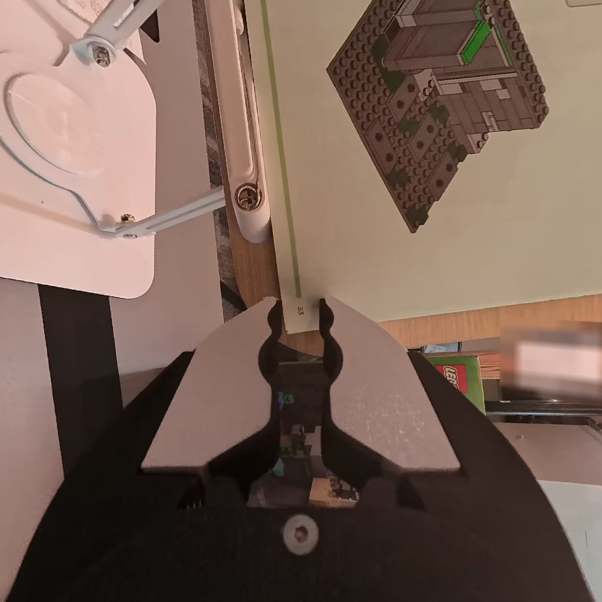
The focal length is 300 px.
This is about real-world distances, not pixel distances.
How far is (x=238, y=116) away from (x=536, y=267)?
15.3cm

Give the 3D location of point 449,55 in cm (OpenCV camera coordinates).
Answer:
(6.8, -11.0, 14.6)

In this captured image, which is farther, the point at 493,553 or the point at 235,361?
the point at 235,361

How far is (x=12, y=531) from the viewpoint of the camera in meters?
0.171

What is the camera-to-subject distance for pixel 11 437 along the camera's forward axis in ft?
0.586

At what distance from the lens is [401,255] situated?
14.5cm

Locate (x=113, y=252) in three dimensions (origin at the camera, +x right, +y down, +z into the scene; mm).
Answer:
(-154, -38, 254)

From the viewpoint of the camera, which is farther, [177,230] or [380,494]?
[177,230]

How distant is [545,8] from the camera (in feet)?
0.483

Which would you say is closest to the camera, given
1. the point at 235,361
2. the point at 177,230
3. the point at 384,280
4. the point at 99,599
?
the point at 99,599

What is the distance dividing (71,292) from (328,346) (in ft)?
0.706

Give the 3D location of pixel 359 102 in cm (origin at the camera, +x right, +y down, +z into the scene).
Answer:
(2.7, -8.8, 14.4)

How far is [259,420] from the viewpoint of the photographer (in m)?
0.071

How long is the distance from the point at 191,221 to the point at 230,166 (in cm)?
24.6

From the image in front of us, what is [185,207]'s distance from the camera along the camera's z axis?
0.199 m

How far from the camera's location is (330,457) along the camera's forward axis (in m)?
0.074

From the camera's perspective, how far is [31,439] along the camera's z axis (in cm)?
18.7

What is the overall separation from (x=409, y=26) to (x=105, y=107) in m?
0.247

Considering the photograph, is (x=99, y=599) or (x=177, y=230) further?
(x=177, y=230)

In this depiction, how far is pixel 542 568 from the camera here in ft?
0.150

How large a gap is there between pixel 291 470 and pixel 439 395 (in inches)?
7.87

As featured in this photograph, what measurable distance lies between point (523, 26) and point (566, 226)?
0.304ft

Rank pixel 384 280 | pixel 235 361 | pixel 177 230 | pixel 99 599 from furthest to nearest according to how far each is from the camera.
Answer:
pixel 177 230 → pixel 384 280 → pixel 235 361 → pixel 99 599
